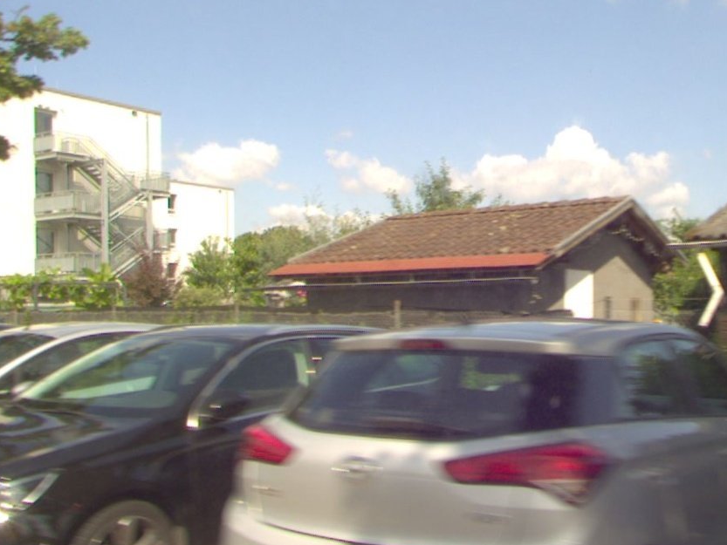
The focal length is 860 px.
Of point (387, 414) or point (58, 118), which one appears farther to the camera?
point (58, 118)

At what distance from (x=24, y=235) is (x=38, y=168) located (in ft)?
10.9

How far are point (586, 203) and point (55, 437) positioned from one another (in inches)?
432

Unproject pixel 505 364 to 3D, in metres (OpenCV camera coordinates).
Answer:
(0.54, 0.33, 3.17)

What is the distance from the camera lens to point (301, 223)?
21.1m

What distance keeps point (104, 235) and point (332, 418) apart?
1646 inches

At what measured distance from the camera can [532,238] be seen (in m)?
12.8

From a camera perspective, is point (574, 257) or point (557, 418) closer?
point (557, 418)

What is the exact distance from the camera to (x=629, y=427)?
303 centimetres

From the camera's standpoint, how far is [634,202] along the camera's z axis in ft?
44.6

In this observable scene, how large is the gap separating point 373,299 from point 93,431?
9.10m

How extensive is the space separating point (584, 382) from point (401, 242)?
11602mm

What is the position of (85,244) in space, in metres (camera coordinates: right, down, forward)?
(-13.89, -1.32, 46.54)

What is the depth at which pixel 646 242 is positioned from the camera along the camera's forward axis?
14.5 m

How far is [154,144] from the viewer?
164 ft

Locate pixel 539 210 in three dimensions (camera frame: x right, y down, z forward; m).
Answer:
(3.05, -1.03, 14.54)

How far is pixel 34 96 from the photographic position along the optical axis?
11016 millimetres

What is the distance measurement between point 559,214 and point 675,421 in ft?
34.0

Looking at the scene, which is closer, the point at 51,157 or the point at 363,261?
the point at 363,261

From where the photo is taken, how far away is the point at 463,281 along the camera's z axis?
486 inches

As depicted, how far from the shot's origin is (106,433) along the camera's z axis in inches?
180

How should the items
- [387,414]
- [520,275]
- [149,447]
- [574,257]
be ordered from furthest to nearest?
[574,257]
[520,275]
[149,447]
[387,414]

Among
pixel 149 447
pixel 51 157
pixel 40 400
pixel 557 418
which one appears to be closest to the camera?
pixel 557 418
